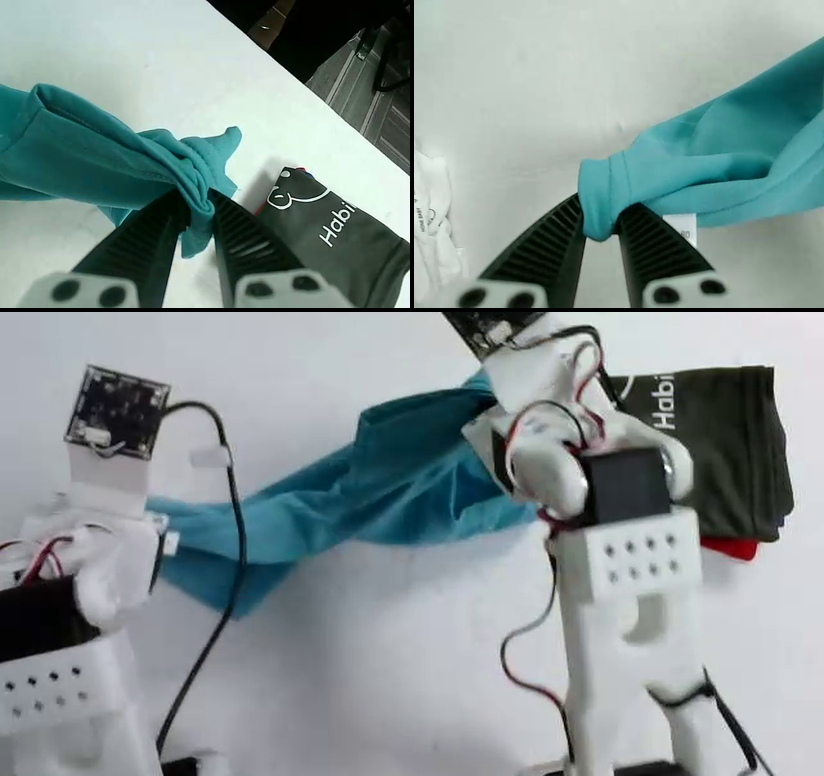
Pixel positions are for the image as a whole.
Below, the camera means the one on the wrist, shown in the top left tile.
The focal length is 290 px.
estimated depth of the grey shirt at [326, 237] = 0.316 meters
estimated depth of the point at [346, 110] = 1.418 meters
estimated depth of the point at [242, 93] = 0.388 meters
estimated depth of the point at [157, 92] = 0.349 meters
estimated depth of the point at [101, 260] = 0.086 meters
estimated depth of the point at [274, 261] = 0.086 meters
